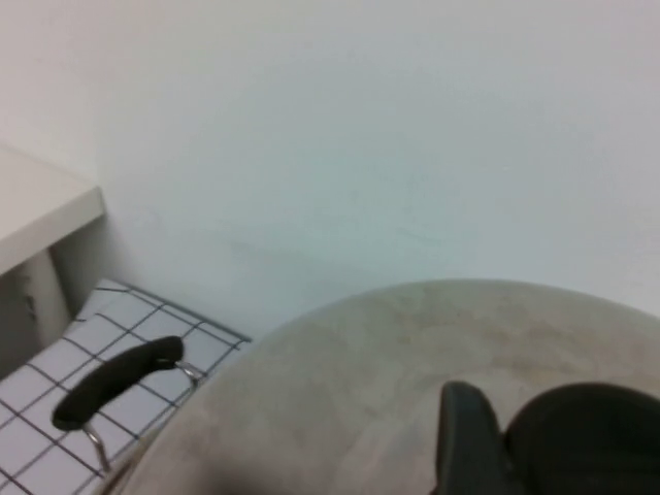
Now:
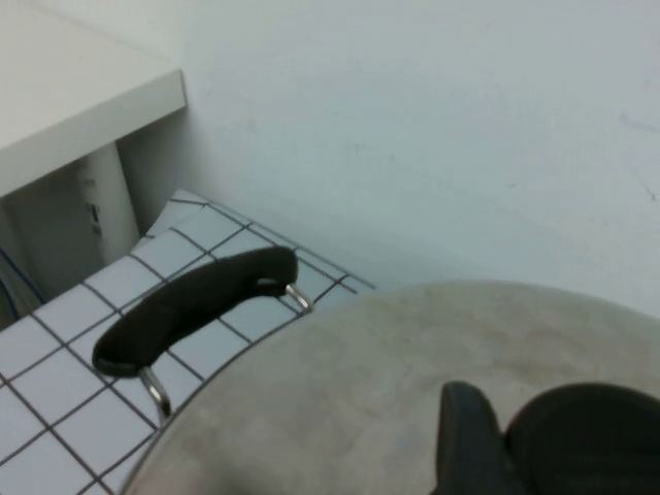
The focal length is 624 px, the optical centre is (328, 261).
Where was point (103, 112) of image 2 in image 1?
[37, 225]
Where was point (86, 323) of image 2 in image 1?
[33, 396]
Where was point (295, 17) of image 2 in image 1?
[185, 153]
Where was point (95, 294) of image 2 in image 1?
[38, 372]
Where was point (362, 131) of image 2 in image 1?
[241, 232]
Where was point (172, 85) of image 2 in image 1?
[91, 199]
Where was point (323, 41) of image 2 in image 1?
[206, 171]
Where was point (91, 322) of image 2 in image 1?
[37, 394]
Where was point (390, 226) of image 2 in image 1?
[269, 300]
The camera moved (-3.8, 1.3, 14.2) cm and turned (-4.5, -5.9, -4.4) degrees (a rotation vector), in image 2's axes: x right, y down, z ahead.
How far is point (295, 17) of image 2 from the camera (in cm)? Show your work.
Same point in image 1: (185, 153)
Lens distortion: small
Without the rotation = (185, 153) rotated by (4.5, 5.9, 4.4) degrees = (260, 96)
Parallax in y = 96 - 17 = 79 px
Pixels from centre = 96 - 261 = -165 px
Depth = (focal length × move down - pixels from centre × move ahead) / parallax = (624 × 1.3 - (-165) × 14.2) / 79 = (811.2 - (-2343)) / 79 = 3154.2 / 79 = 39.9 cm
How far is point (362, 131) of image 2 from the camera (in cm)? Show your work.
Same point in image 1: (241, 232)
Lens distortion: small
Without the rotation = (241, 232) rotated by (4.5, 5.9, 4.4) degrees = (310, 179)
Parallax in x = 310 - 362 = -52 px
Pixels from centre = 310 - 328 = -18 px
Depth = (focal length × move right - pixels from centre × move ahead) / parallax = (624 × (-3.8) - (-18) × 14.2) / (-52) = (-2371.2 - (-255.6)) / (-52) = -2115.6 / (-52) = 40.7 cm
